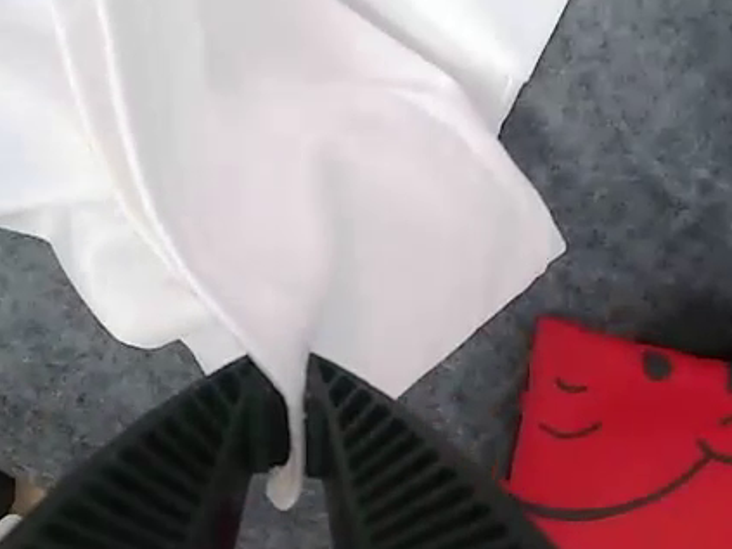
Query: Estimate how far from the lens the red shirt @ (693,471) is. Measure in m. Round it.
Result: 0.23 metres, roughly.
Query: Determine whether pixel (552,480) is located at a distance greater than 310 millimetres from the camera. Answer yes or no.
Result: No
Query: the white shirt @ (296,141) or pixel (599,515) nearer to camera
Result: The white shirt @ (296,141) is nearer.
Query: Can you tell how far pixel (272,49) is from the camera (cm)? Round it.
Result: About 19 centimetres from the camera.
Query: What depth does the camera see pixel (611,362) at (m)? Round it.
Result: Approximately 0.23 metres.
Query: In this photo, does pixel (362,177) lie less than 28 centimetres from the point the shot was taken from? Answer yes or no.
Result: Yes
